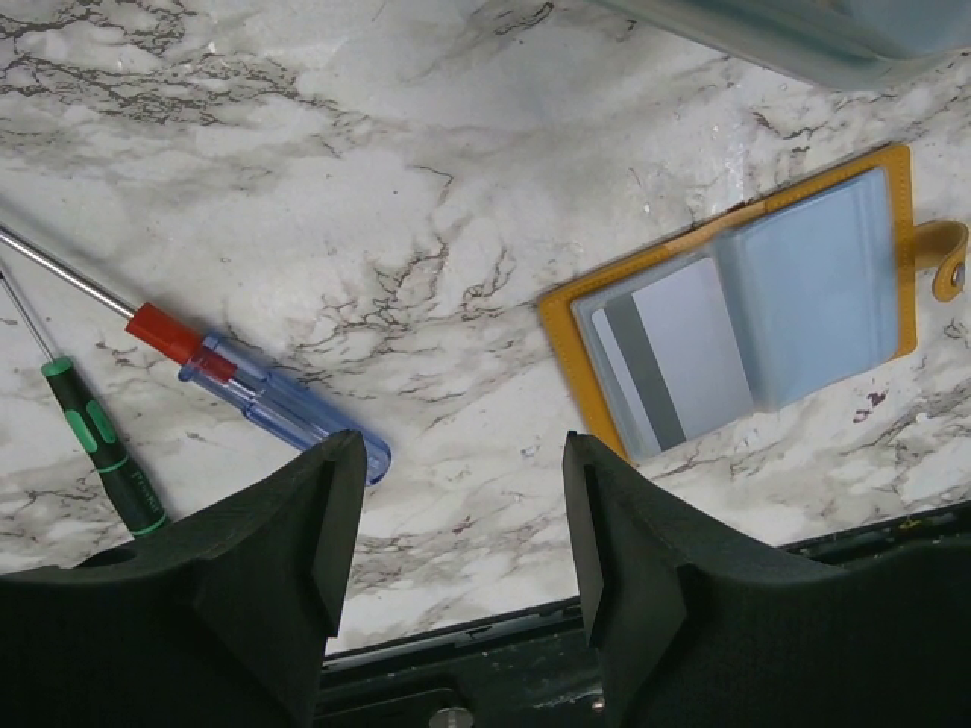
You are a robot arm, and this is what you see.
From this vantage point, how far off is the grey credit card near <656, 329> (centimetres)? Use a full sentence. The grey credit card near <656, 329> lies at roughly 25.2 cm from the camera.
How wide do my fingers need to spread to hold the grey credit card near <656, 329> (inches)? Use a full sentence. To fit around the grey credit card near <656, 329>, the fingers should spread 2.5 in.
